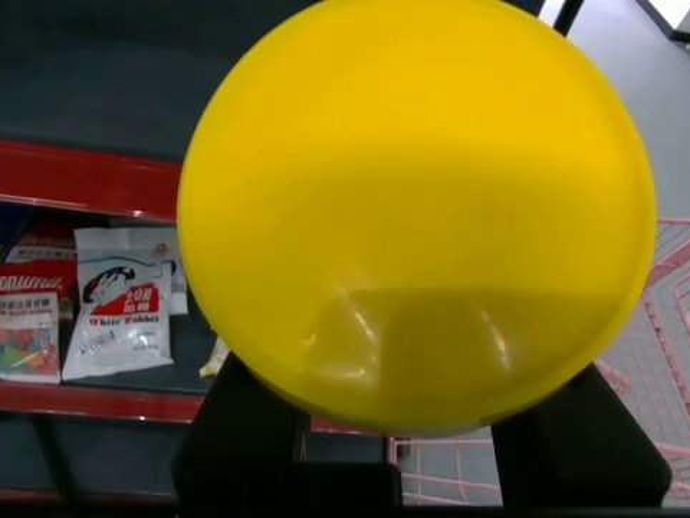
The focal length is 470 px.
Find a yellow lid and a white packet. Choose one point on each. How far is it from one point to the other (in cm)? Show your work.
Yellow lid: at (385, 187), depth ≈ 7.5 cm
White packet: at (120, 340), depth ≈ 64.3 cm
Offset across the image ≈ 34.5 cm
Depth offset = 64.3 - 7.5 = 56.8 cm
Total distance = √(offset across the image² + depth offset²) = √(34.5² + 56.8²) = 66.5 cm
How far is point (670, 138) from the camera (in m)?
2.363
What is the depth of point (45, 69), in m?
0.351
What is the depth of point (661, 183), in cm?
213.4
